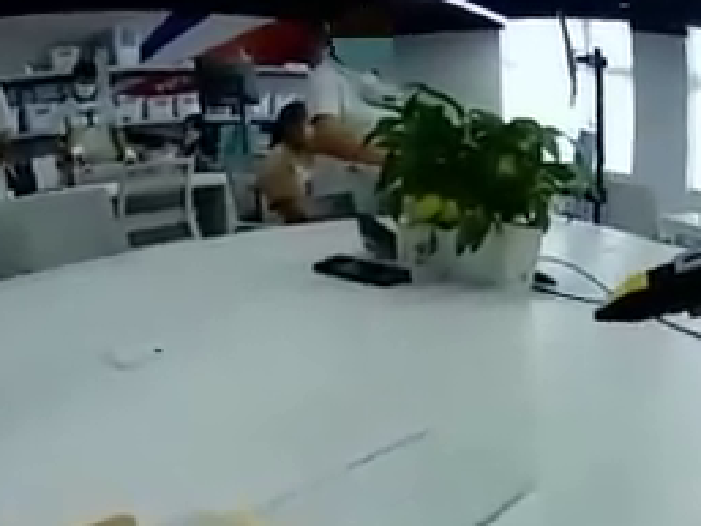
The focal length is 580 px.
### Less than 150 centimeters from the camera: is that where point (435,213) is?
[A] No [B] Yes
B

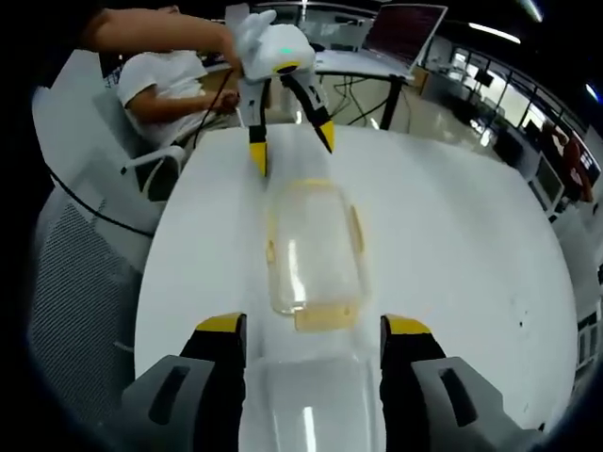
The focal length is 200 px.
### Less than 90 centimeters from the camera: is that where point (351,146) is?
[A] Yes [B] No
A

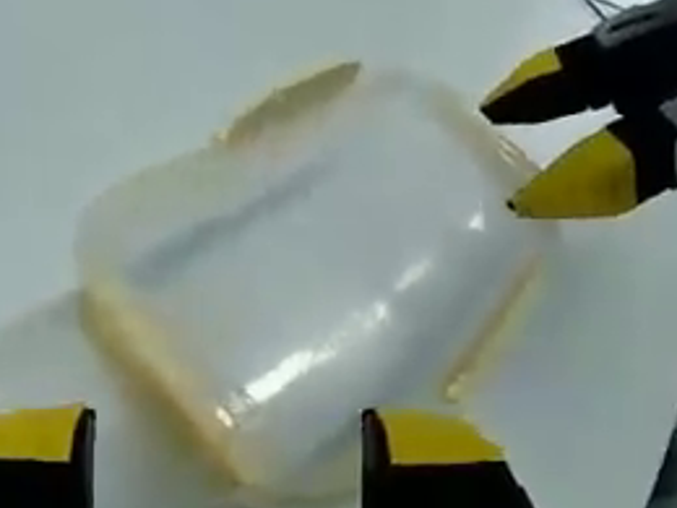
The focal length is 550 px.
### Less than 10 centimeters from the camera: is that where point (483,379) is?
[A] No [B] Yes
A

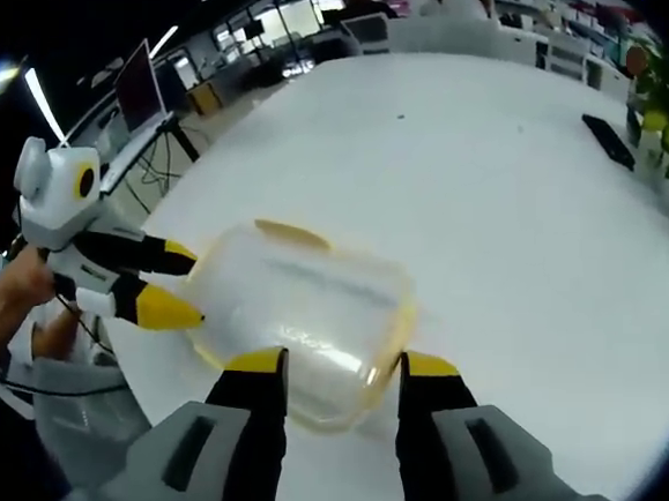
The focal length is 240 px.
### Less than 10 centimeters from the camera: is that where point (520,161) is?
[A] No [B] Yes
A

